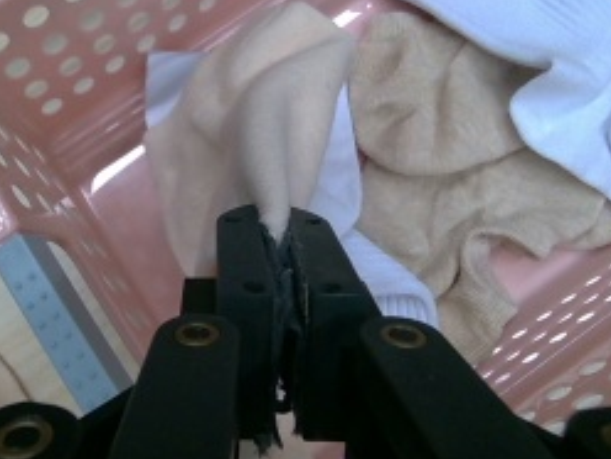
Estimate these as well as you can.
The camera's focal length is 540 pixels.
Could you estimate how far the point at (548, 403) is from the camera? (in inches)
7.9 in
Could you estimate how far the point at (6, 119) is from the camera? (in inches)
6.9 in
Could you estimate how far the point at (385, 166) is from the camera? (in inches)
8.5 in
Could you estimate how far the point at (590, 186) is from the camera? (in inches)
8.6 in
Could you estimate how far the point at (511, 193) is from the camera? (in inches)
8.6 in
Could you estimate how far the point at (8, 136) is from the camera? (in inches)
6.7 in
